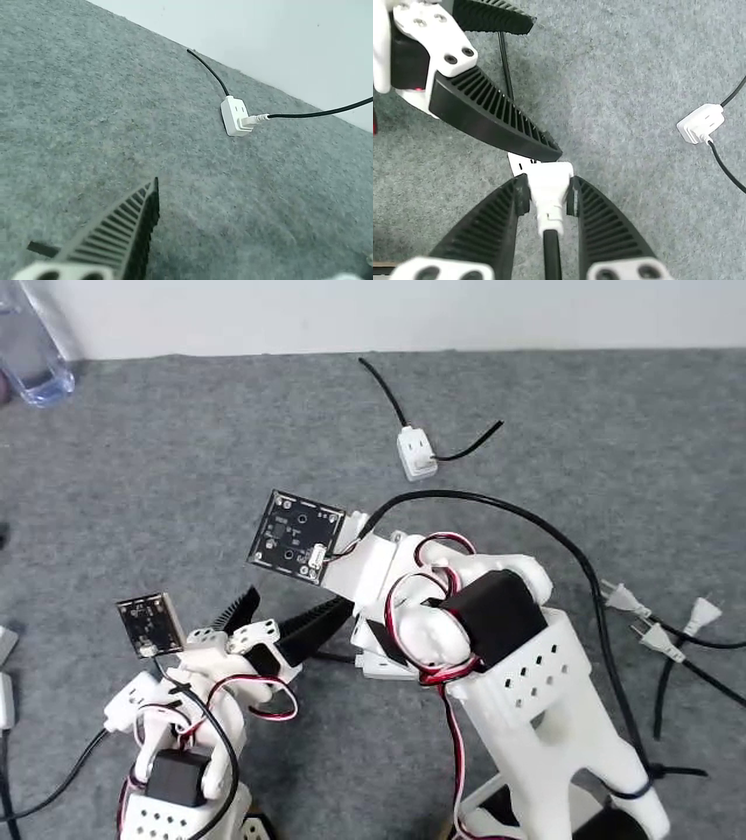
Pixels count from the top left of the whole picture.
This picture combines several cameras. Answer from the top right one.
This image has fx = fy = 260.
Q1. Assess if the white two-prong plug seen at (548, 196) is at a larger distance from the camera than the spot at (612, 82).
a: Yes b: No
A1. b

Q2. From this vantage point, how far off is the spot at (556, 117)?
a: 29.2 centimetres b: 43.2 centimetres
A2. a

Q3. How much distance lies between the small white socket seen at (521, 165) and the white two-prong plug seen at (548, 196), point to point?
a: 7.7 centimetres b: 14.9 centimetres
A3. b

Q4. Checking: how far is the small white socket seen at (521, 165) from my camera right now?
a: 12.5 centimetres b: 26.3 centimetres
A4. b

